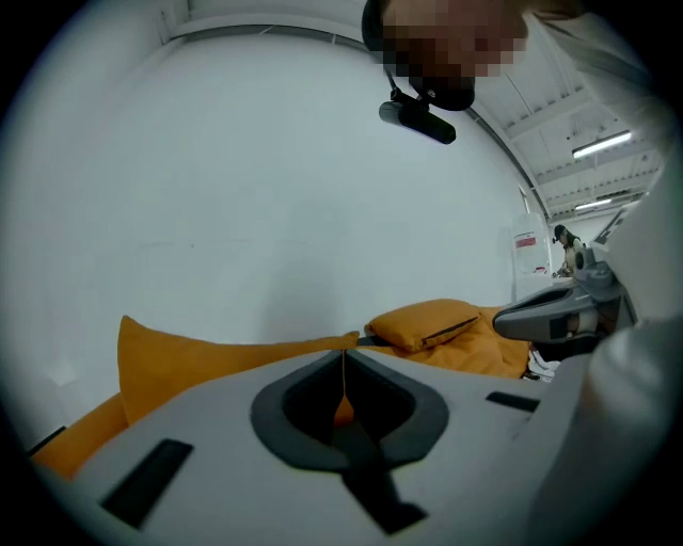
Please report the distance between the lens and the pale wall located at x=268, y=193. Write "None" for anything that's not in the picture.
405 mm
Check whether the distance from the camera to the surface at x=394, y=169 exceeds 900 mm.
no
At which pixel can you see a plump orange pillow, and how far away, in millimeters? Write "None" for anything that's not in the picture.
x=427, y=323, 355 mm
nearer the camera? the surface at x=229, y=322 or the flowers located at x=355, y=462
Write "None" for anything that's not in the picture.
None
